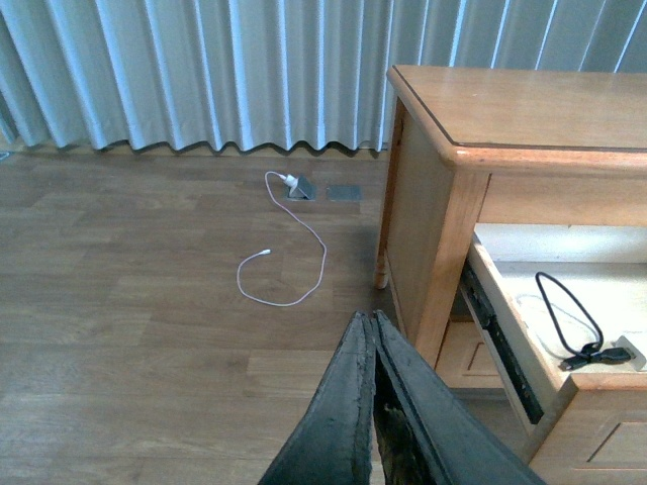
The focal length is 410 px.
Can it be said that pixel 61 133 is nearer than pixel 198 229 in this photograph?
No

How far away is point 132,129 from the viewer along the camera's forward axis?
1.66 metres

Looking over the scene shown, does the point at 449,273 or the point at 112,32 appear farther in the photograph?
the point at 112,32

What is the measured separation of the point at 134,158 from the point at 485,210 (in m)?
1.66

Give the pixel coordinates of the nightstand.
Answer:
(526,111)

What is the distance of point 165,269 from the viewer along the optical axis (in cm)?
107.6

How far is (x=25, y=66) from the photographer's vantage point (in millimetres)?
1496

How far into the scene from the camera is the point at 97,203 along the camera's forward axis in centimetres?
137.6

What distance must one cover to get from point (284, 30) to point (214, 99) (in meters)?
0.38

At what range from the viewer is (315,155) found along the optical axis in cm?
178.7

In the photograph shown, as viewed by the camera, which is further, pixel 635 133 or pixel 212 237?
pixel 212 237

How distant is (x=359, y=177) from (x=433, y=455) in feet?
5.11

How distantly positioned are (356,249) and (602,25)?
127.6 centimetres

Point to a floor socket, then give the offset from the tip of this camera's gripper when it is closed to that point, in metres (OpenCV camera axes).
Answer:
[301, 189], offset (-0.086, -0.232, 1.343)

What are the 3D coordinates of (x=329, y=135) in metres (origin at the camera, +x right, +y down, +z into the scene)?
(0.025, -0.487, 1.744)

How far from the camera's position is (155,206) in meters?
1.37

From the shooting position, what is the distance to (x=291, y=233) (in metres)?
1.23

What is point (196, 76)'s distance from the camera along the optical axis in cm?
154.6

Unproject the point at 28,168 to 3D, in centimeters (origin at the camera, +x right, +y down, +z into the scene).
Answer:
(-119.7, -32.6, 162.3)
